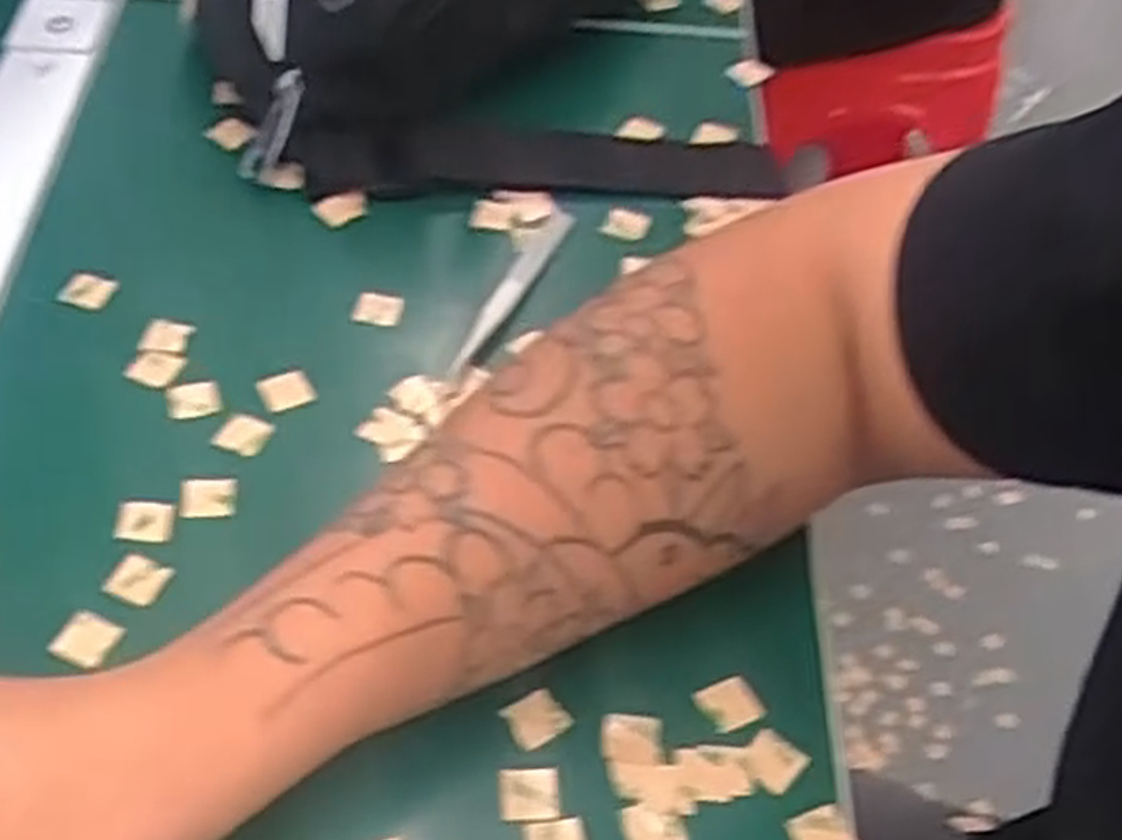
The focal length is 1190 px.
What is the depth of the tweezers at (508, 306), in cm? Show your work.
Edge pixels: (562, 210), (454, 385)
Actual size across the line of sight ≈ 7.9 cm
Apparent size = √((562 - 454)² + (385 - 210)²) = 206 px
Depth = focal length · actual size / apparent size = 1190 · 7.9 / 206 = 45.6 cm
